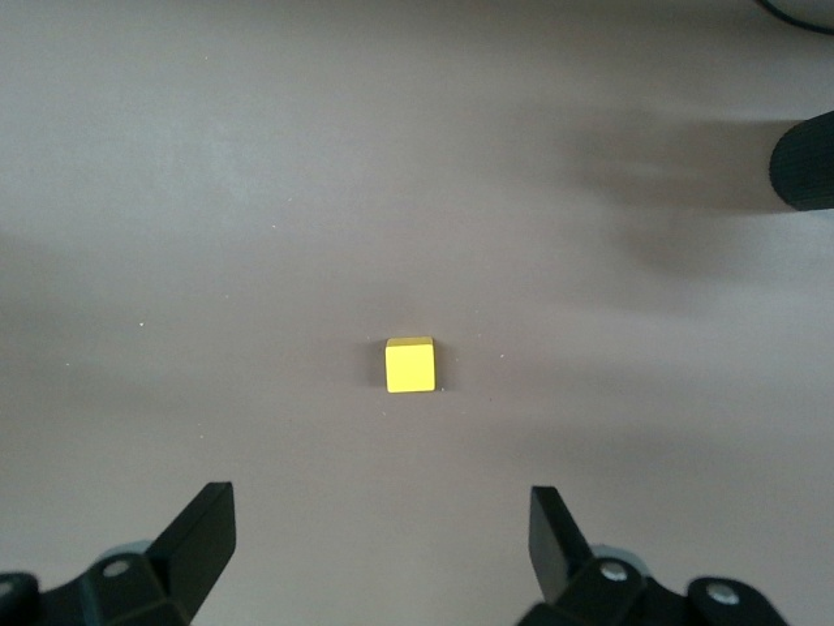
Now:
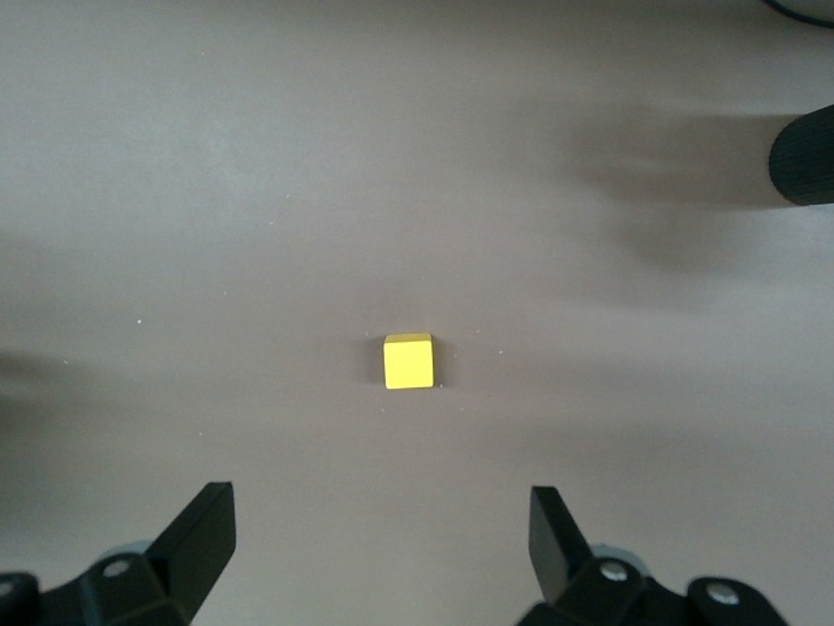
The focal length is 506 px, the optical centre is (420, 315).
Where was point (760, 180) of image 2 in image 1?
[761, 185]
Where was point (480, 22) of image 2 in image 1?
[482, 28]
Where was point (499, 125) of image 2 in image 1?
[501, 130]
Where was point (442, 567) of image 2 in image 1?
[443, 571]
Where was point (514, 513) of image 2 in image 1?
[515, 517]
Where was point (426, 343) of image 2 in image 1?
[428, 347]
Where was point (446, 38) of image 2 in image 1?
[448, 43]
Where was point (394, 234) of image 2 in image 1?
[396, 237]
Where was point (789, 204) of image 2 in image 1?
[790, 209]
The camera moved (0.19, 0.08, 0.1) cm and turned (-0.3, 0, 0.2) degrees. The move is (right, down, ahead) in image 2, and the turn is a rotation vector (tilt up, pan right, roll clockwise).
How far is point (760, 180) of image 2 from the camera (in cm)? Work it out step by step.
Same point in image 1: (761, 185)
Lens distortion: small
With the camera's turn undone = (761, 185) rotated by (0.3, 0, -0.2) degrees = (761, 181)
Disparity in x = 761 − 760 = 1 px, too small to triangulate
Estimated depth ≈ 53.9 cm
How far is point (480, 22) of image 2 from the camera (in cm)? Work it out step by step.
Same point in image 1: (482, 28)
Lens distortion: small
With the camera's turn undone = (482, 28) rotated by (0.3, 0, -0.2) degrees = (481, 24)
Disparity in y = 24 − 22 = 2 px, too small to triangulate
Estimated depth ≈ 52.2 cm
